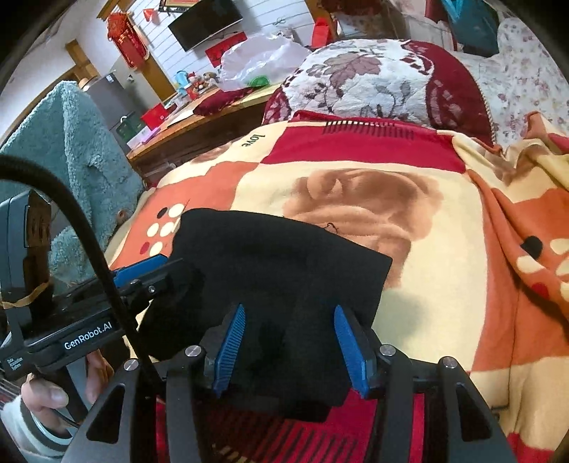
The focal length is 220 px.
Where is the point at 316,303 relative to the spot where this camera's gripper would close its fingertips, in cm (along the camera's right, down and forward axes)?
(1.7, -0.6, 0.0)

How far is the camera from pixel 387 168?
242mm

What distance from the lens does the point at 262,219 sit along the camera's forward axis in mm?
159

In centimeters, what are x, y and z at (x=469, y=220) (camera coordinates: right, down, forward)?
(19.6, -3.4, 17.2)

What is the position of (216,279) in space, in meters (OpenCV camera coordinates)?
(-0.052, 0.020, 0.157)

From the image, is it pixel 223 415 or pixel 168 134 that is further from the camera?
pixel 168 134

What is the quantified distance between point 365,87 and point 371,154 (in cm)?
19.0

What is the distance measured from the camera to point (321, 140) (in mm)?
320

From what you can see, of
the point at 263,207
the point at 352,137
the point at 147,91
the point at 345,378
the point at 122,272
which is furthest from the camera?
the point at 147,91

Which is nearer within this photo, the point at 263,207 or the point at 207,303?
the point at 207,303

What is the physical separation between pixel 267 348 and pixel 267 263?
0.058 metres

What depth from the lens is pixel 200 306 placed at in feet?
0.495

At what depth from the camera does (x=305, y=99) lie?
15.16 inches

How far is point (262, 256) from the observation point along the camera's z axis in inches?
6.03

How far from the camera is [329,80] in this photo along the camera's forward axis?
1.141 feet

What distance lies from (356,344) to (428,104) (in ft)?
1.404

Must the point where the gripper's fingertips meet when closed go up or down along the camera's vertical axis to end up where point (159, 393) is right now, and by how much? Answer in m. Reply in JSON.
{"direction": "down", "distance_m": 0.017}

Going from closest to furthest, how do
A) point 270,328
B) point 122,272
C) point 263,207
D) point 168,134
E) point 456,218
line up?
1. point 270,328
2. point 122,272
3. point 456,218
4. point 263,207
5. point 168,134

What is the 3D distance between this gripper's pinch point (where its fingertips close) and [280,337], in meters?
0.018

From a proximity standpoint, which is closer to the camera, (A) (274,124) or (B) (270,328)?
(B) (270,328)

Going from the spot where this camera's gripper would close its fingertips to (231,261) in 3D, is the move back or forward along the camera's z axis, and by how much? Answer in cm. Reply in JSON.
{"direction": "forward", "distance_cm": 2.9}

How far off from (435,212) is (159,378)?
25.6 cm

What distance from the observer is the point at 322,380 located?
112 mm

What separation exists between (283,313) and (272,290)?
0.057 ft

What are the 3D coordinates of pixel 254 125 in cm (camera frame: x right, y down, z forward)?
(-11.8, -47.3, 71.1)

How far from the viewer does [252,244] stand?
6.13 inches

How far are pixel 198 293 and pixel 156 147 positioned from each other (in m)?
1.154
